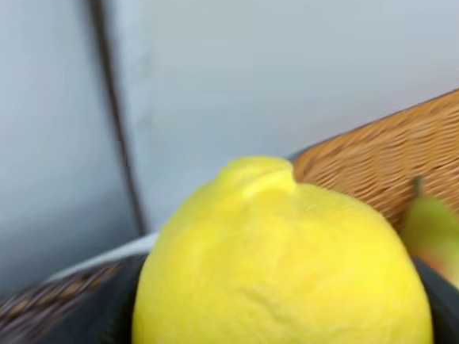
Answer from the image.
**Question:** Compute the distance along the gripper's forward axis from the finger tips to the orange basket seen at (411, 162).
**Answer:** roughly 21.2 centimeters

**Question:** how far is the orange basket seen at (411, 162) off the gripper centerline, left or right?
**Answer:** 10.8 centimeters right

